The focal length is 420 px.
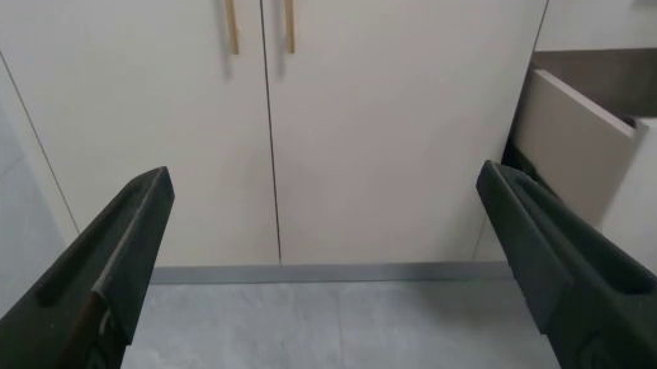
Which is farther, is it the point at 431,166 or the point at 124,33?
the point at 431,166

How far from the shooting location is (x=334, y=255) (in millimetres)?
901

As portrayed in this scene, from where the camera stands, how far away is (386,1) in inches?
23.98

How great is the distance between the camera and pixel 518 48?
0.672 metres

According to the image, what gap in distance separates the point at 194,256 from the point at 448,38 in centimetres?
63.9

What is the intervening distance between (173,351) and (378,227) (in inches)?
19.84

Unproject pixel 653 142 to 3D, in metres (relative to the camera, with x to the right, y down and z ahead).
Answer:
(0.367, -0.047, 0.494)

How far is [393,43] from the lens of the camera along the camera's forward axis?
25.43 inches

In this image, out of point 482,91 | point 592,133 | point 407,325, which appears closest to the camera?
point 592,133

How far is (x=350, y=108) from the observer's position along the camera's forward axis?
702mm

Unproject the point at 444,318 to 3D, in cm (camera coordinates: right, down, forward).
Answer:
(25.7, 30.1, 93.7)

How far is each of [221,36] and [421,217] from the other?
1.690ft

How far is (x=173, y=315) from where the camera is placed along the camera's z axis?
90.8 centimetres

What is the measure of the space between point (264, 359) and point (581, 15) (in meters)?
0.821

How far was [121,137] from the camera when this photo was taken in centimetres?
68.4

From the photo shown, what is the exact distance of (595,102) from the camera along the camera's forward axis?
0.753 metres

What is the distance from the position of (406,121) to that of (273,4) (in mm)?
291

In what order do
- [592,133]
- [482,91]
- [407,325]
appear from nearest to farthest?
1. [592,133]
2. [482,91]
3. [407,325]

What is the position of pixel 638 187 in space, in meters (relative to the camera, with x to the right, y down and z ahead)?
(0.380, 0.004, 0.533)

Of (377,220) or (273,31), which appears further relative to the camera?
(377,220)

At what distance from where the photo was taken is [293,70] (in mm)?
654

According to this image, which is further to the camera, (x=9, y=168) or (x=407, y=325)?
(x=407, y=325)

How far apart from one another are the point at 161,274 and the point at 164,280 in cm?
3.0
